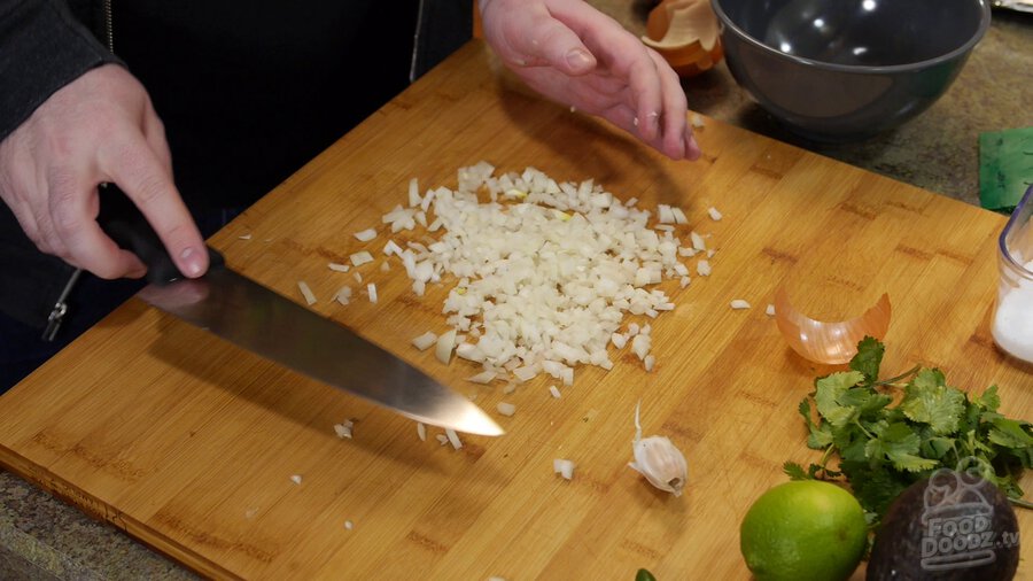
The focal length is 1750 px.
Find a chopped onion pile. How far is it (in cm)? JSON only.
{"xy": [538, 269], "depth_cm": 96.8}
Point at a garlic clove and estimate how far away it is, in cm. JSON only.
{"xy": [659, 459], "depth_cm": 84.9}
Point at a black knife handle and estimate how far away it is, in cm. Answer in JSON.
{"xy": [140, 235], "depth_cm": 89.4}
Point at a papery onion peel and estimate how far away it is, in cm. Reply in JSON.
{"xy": [829, 332], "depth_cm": 91.8}
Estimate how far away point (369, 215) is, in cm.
101.6
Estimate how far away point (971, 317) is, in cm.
94.4
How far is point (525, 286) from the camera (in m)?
0.96
